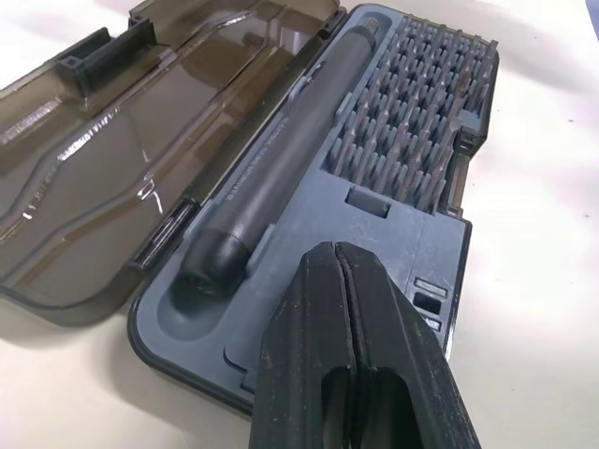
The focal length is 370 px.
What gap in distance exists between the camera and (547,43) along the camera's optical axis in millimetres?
230

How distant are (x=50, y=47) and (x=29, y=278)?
116 mm

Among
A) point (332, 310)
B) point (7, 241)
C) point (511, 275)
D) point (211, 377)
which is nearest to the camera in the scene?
point (332, 310)

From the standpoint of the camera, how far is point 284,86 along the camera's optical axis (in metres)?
0.15

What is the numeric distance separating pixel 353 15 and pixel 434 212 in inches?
4.85

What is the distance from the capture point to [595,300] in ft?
0.42

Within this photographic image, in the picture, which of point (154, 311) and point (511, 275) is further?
point (511, 275)

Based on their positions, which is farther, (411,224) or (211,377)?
(411,224)

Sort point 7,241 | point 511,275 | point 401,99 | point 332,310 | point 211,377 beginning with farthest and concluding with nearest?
1. point 401,99
2. point 511,275
3. point 7,241
4. point 211,377
5. point 332,310

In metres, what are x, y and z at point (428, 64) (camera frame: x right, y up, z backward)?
(0.059, 0.075, -0.168)

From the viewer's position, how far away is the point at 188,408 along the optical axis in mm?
90

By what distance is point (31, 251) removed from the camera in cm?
10.5

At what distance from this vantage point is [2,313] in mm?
97

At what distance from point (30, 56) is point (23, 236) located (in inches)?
3.73

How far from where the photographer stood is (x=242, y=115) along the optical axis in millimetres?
150

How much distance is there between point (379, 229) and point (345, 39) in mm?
102

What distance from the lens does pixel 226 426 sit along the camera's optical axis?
8.9 cm

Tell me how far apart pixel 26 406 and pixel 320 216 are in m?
0.09

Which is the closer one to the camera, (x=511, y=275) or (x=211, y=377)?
(x=211, y=377)

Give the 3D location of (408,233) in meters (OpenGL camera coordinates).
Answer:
(0.033, -0.002, -0.112)

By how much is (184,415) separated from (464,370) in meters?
0.08

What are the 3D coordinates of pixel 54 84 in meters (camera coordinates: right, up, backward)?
(-0.097, 0.057, -0.144)

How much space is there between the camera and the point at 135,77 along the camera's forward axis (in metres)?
0.15
